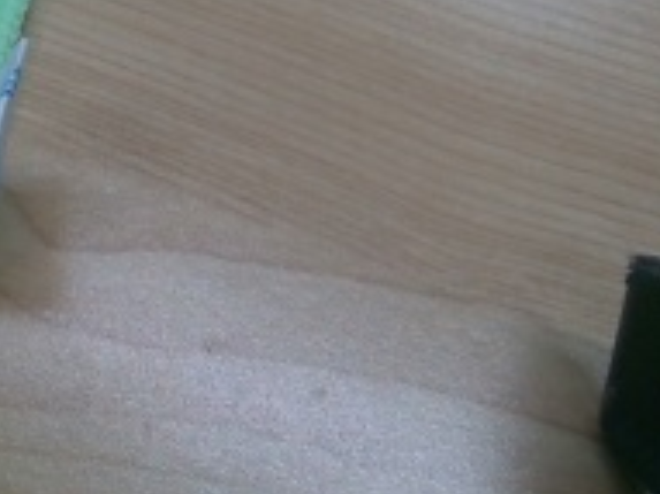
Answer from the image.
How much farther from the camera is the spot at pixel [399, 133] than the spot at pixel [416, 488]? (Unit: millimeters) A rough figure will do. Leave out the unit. 22
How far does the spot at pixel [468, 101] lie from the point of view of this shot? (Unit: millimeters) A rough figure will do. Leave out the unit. 127
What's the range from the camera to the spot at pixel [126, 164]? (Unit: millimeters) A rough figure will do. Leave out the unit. 111
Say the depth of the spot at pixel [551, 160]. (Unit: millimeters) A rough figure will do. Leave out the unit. 126
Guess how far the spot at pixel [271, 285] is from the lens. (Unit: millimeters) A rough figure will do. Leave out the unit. 108
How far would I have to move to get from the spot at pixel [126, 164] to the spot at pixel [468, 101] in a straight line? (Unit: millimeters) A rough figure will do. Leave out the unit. 56
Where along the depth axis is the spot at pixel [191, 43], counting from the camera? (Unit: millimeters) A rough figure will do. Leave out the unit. 122
